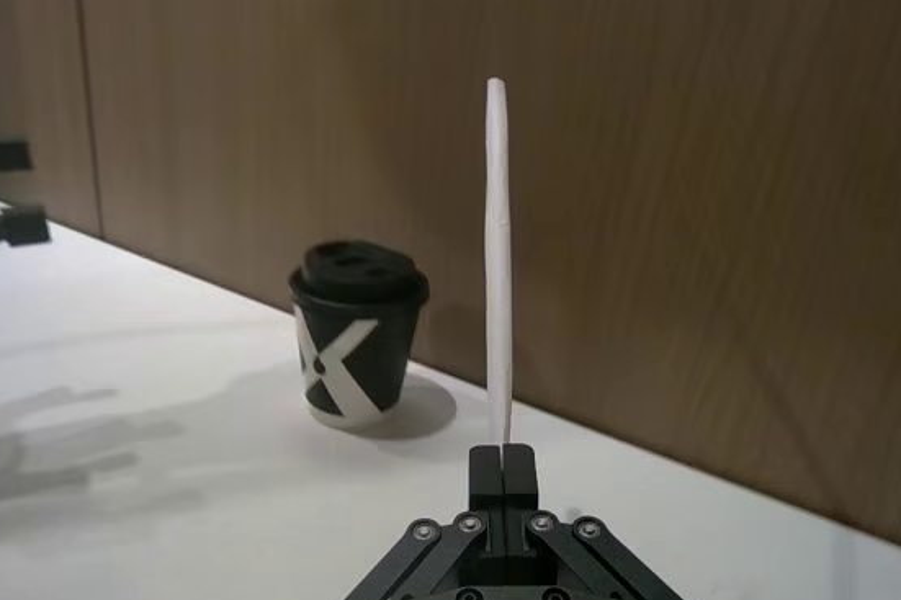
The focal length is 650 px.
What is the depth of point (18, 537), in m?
0.32
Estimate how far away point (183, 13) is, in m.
0.55
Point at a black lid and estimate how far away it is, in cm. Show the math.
Location: (345, 270)
Edges: (300, 270), (419, 272)
Apparent size = √((419 − 300)² + (272 − 270)²) = 119 px
Actual size ≈ 7.4 cm
Distance = focal length × actual size ÷ apparent size = 650 × 7.4 ÷ 119 = 40.4 cm
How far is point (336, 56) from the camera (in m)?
0.48
